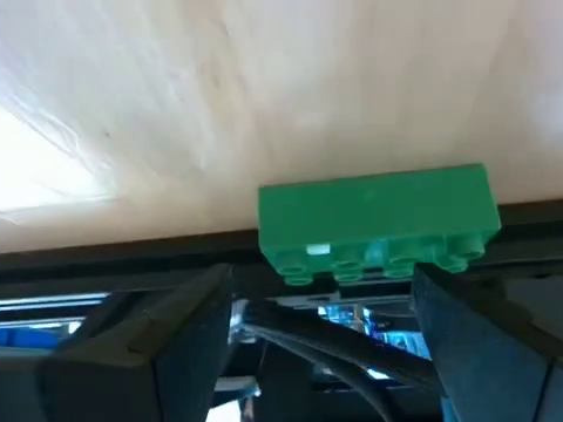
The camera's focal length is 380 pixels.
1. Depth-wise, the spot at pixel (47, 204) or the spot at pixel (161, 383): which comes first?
The spot at pixel (161, 383)
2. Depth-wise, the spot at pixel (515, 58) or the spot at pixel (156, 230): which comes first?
The spot at pixel (515, 58)
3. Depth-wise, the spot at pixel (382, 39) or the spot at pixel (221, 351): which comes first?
The spot at pixel (382, 39)
